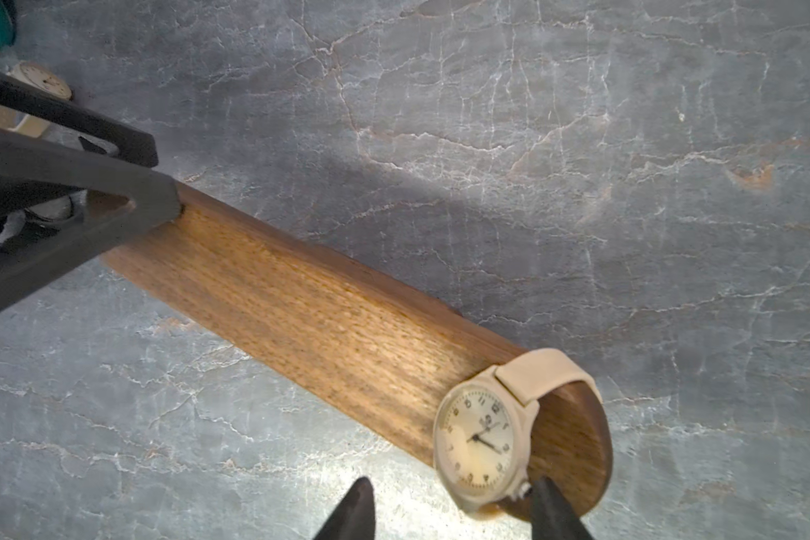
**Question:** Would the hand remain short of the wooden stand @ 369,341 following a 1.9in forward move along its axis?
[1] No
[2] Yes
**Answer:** 1

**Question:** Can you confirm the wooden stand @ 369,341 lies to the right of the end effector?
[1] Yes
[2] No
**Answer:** 2

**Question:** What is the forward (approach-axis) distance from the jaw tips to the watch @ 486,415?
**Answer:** 0.011m

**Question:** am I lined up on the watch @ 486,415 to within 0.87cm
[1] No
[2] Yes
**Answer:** 1

